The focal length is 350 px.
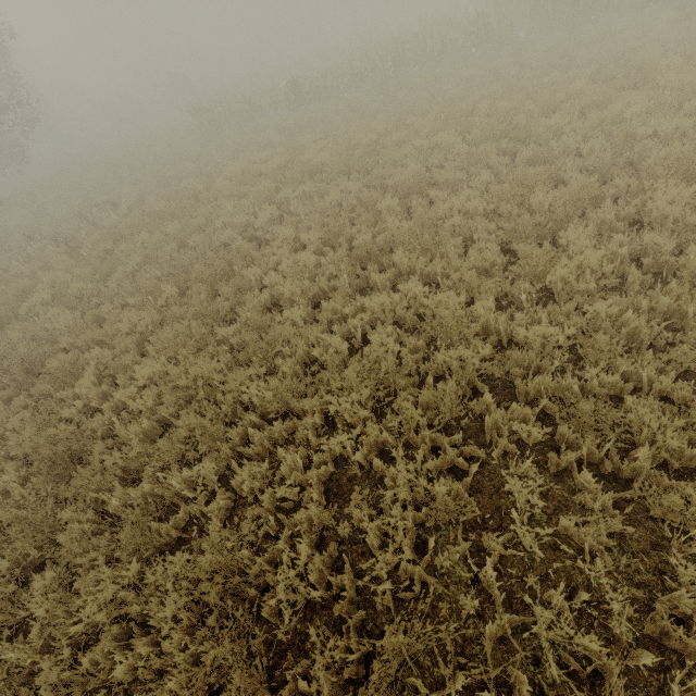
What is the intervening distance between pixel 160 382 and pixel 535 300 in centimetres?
582

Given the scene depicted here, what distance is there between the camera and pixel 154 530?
394cm

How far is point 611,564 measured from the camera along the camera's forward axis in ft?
9.38

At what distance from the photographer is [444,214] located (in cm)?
677

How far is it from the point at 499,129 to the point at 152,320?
970 cm

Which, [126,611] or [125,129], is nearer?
[126,611]

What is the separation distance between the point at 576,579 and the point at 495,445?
1.29 m

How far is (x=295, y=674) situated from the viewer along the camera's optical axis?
2.79 meters

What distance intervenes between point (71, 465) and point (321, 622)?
4294 millimetres

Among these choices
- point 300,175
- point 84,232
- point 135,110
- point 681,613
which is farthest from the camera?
point 135,110

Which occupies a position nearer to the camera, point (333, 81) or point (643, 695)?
point (643, 695)

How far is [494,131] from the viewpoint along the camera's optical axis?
30.0 feet

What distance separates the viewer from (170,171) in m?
16.9

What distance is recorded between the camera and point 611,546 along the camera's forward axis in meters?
2.94

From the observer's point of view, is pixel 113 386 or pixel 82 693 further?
pixel 113 386

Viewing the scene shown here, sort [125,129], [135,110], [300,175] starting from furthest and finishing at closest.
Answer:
[135,110], [125,129], [300,175]

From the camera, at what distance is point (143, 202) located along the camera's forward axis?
46.9 ft

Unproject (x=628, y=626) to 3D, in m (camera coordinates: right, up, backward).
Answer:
(2.09, -2.08, -2.59)

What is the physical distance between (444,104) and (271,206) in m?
7.28

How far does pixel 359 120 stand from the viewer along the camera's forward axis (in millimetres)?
14117

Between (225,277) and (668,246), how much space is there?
25.1 ft

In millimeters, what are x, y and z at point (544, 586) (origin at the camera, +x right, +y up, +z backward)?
(1623, -1973, -2877)
